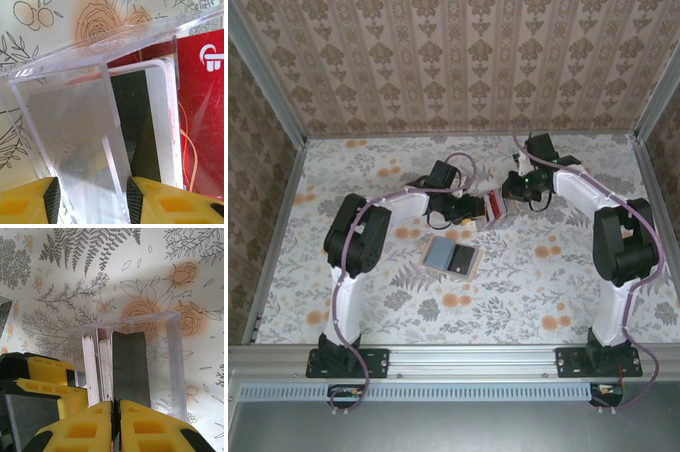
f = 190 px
Before approaching the credit cards at pixel column 209, row 121, how far must I move horizontally and vertically to be lined up?
1. left by 0.054 m, up by 0.032 m
2. right by 0.054 m, up by 0.032 m
3. left by 0.054 m, down by 0.032 m
4. right by 0.054 m, down by 0.032 m
Answer: 2. right by 0.054 m, up by 0.032 m
What depth does the camera see the credit cards at pixel column 209, row 121 at?
1. 0.041 m
2. 0.019 m
3. 0.088 m
Answer: 3. 0.088 m
